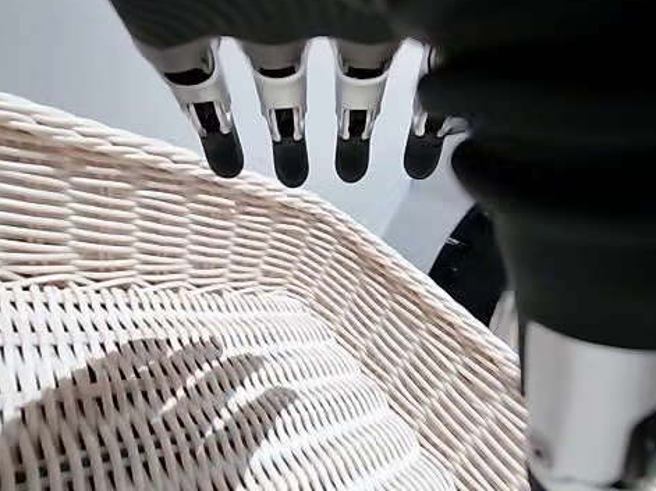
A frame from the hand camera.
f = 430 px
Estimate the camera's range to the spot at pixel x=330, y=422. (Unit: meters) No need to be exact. 0.23 meters
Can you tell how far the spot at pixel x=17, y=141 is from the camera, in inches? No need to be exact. 7 inches
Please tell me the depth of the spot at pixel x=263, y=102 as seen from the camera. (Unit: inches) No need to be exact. 6 inches
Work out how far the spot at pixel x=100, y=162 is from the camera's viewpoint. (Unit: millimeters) 211 millimeters
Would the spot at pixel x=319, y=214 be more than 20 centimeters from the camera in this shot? Yes
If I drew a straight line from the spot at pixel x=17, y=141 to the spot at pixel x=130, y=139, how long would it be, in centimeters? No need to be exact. 5 centimeters
